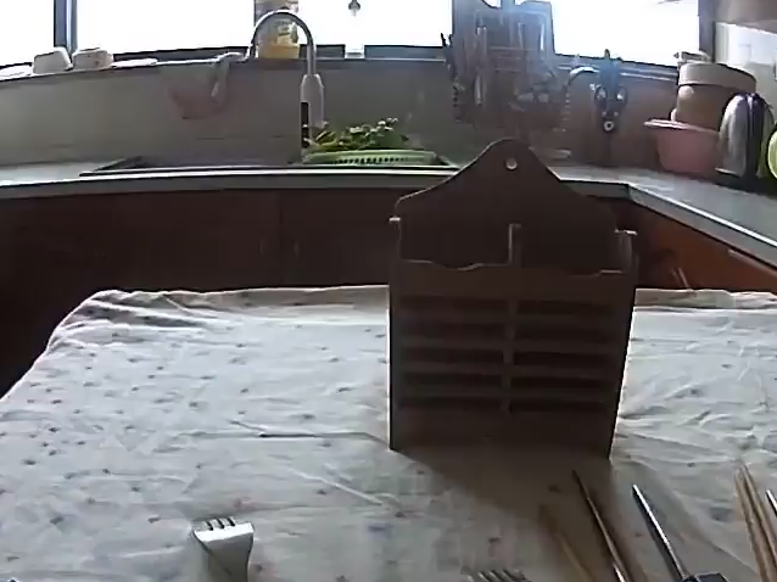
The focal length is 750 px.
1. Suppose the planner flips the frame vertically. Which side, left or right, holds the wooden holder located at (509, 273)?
Right.
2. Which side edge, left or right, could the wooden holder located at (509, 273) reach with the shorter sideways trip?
Right.
